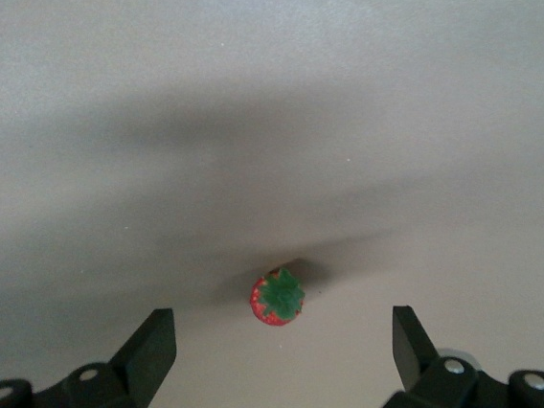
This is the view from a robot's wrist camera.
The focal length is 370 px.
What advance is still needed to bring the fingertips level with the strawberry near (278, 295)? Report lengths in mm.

62 mm.

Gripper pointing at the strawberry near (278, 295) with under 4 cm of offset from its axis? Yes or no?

Yes.

